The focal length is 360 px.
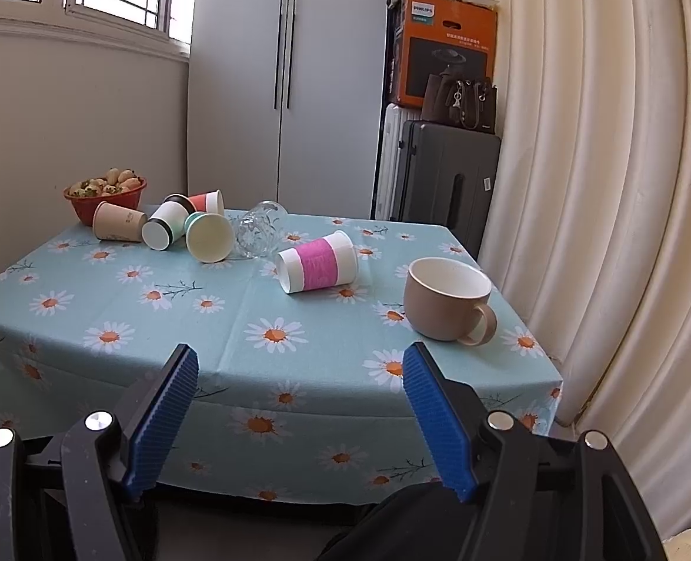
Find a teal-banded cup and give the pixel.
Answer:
[209, 234]

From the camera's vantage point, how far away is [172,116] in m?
1.480

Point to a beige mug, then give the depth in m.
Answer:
[449,297], 0.356 m

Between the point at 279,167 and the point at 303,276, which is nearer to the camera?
the point at 303,276

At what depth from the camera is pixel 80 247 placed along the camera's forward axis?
500mm

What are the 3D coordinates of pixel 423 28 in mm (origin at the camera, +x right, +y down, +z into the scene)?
(366, -1039, 1225)

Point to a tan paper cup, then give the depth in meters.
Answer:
(118, 221), 0.510 meters

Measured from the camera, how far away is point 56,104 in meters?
0.679

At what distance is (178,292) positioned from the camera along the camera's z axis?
1.394 ft

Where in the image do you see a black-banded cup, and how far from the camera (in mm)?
[166,221], 515 mm

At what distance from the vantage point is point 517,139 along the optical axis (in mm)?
1158

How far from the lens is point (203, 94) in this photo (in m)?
1.557

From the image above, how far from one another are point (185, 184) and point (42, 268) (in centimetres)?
150.8

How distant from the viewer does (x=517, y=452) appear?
2.60 inches

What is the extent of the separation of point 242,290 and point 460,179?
3.668 feet

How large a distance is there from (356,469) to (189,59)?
1892 millimetres

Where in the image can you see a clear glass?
(257, 227)

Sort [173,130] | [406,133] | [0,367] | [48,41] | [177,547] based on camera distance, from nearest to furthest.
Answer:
[0,367] → [177,547] → [48,41] → [406,133] → [173,130]

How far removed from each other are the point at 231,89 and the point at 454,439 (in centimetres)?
187.2

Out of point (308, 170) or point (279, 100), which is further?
point (308, 170)

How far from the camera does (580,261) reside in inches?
34.90

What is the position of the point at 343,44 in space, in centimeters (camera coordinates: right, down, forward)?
(2.5, -113.4, 148.8)

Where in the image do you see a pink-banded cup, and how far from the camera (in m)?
[316, 261], 0.441 m
